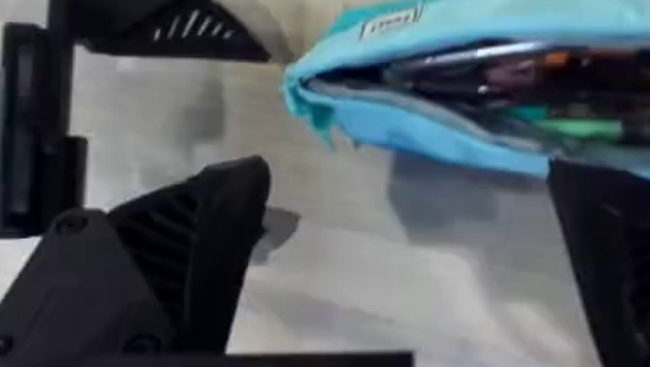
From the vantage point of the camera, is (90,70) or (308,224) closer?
(308,224)

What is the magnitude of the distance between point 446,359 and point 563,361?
0.215 ft

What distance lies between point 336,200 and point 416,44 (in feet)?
0.468

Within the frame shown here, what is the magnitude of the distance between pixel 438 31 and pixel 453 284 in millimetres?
160

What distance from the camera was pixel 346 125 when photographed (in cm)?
30.5

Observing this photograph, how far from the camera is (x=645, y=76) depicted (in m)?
0.269

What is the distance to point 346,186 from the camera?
14.80 inches

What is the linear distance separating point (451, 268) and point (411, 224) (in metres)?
0.034

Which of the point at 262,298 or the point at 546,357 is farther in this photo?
the point at 262,298

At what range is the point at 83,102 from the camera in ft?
1.493

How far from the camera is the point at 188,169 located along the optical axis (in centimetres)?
42.3

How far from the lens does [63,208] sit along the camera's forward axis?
0.314m

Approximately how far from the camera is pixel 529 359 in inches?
13.38

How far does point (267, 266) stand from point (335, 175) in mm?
76

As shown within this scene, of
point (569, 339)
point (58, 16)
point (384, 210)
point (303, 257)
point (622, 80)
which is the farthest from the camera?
point (303, 257)

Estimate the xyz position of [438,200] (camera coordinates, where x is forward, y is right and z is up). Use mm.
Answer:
(352, 65, -10)

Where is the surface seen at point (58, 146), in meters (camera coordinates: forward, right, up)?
(0.310, -0.125, 0.018)

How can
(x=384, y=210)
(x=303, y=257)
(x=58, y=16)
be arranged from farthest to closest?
(x=303, y=257)
(x=384, y=210)
(x=58, y=16)

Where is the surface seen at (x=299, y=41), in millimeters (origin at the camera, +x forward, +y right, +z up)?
(380, -15, 88)

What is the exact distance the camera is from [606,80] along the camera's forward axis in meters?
0.276

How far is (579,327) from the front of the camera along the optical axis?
12.83 inches

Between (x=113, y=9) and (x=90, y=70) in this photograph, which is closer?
(x=113, y=9)

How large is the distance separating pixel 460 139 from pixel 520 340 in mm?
143
